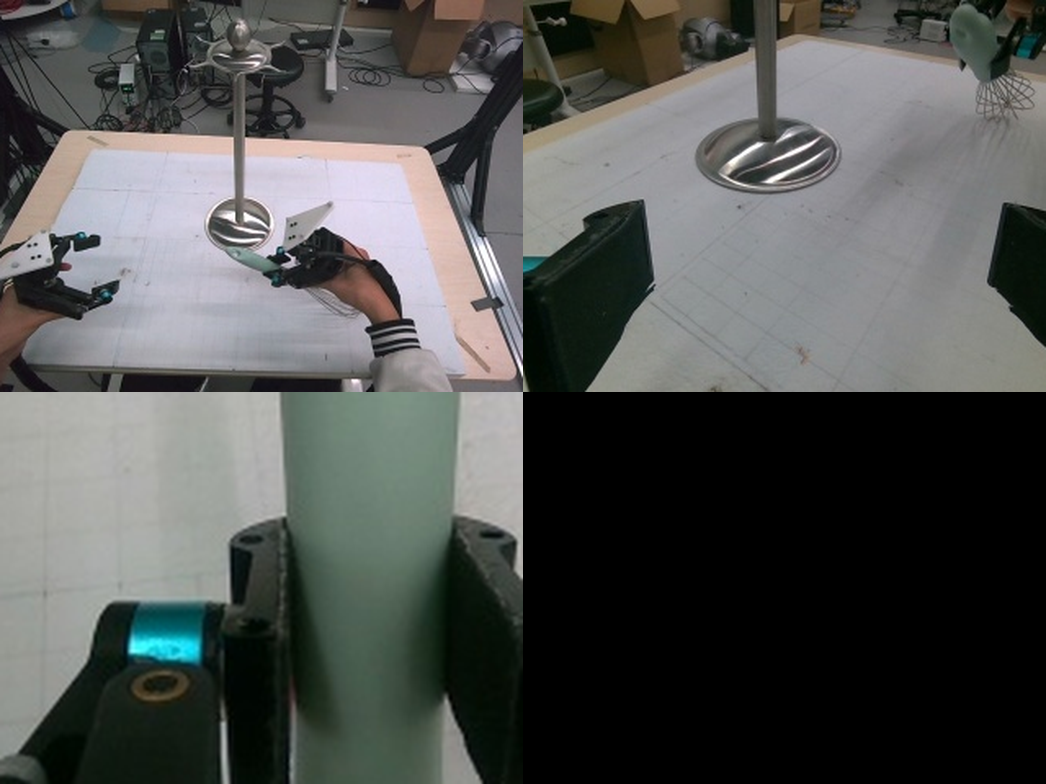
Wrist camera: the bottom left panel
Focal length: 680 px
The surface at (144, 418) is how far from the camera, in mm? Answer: about 236 millimeters
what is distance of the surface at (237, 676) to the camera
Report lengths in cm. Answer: about 7.3 centimeters
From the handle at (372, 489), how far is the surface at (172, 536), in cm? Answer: about 14.3 centimeters
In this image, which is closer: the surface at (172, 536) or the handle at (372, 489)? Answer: the handle at (372, 489)
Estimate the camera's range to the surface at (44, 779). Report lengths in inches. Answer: about 2.8 inches
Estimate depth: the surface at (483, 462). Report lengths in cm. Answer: about 22.6 centimeters
